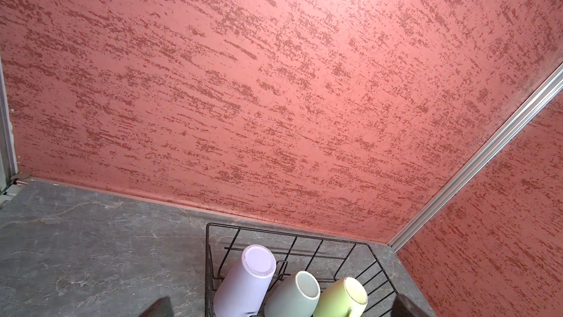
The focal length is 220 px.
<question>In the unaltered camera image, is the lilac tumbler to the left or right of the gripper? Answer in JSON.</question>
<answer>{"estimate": "left"}</answer>
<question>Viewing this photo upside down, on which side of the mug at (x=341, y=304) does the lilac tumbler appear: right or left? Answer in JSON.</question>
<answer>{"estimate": "right"}</answer>
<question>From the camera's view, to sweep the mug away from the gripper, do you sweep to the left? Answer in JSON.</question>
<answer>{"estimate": "no"}</answer>
